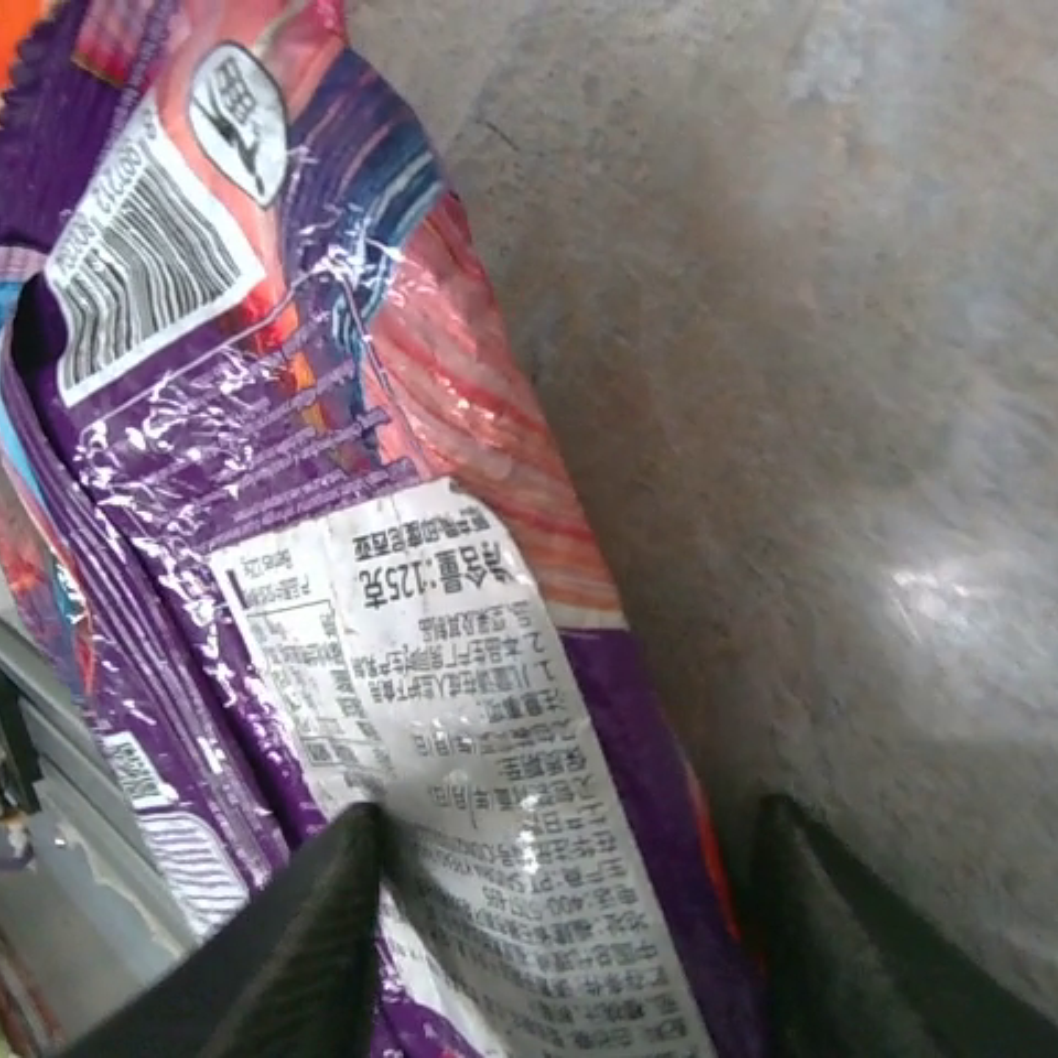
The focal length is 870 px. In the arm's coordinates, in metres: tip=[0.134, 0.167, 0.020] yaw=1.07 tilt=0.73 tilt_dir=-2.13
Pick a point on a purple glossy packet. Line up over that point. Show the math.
Purple glossy packet: at (241, 391)
Where the gripper would land: (573, 845)
Gap right in the picture ≈ -0.025 m
Gap up in the picture ≈ 0.050 m
Picture right, in the arm's axes = (cos(yaw), sin(yaw)) = (cos(1.07), sin(1.07)) = (0.480, 0.877)
Picture up, in the arm's axes = (-sin(yaw), cos(yaw)) = (-0.877, 0.480)
Move = gap right · picture right + gap up · picture up = -0.025 · (0.480, 0.877) + 0.050 · (-0.877, 0.480) = (-0.056, 0.002) m
Target = tip + move = (0.134, 0.167) + (-0.056, 0.002) = (0.078, 0.169) m
Distance to move = √((-0.056)² + 0.002²) = 0.056 m
Lined up to begin with (within 0.02 m)? 0.056 ≥ 0.02, so no
